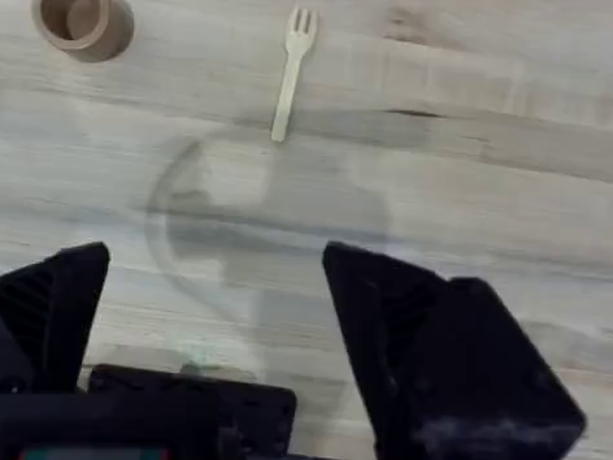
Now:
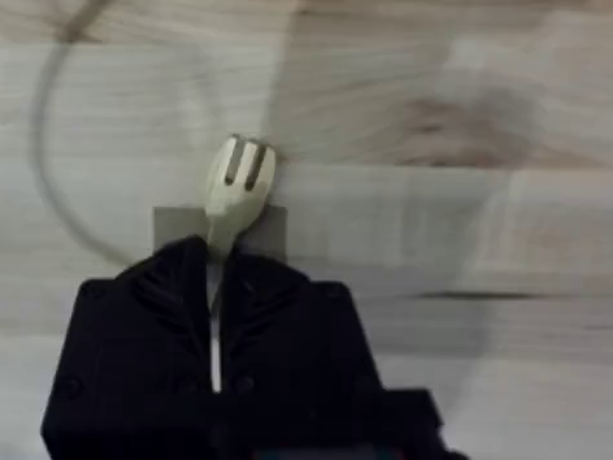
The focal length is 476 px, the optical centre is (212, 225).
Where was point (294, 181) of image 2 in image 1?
[330, 39]
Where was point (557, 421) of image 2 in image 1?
[456, 199]
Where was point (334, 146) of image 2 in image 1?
[354, 24]
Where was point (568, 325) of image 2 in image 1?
[459, 136]
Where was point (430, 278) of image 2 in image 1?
[394, 101]
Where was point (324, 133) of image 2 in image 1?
[350, 17]
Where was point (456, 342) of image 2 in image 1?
[405, 142]
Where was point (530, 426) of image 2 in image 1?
[442, 202]
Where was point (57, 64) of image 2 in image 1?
out of view
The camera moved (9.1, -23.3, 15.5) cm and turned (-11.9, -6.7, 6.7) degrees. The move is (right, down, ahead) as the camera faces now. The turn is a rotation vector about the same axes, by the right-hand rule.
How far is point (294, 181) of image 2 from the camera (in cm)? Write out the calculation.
Match in image 1: (330, 39)
Lens distortion: small
Without the rotation = (330, 39) rotated by (11.9, 6.7, -6.7) degrees = (377, -116)
Parallax in y = -116 - 181 = -297 px
Pixels from centre = -116 - 225 = -341 px
Depth = (focal length · move down - pixels from centre · move ahead) / parallax = (476 · (-23.3) - (-341) · 15.5) / (-297) = (-11090.8 - (-5285.5)) / (-297) = -5805.3 / (-297) = 19.5 cm
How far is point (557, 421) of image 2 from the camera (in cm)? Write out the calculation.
Match in image 1: (456, 199)
Lens distortion: small
Without the rotation = (456, 199) rotated by (11.9, 6.7, -6.7) degrees = (532, 56)
Parallax in y = 56 - 421 = -365 px
Pixels from centre = 56 - 225 = -169 px
Depth = (focal length · move down - pixels from centre · move ahead) / parallax = (476 · (-23.3) - (-169) · 15.5) / (-365) = (-11090.8 - (-2619.5)) / (-365) = -8471.3 / (-365) = 23.2 cm
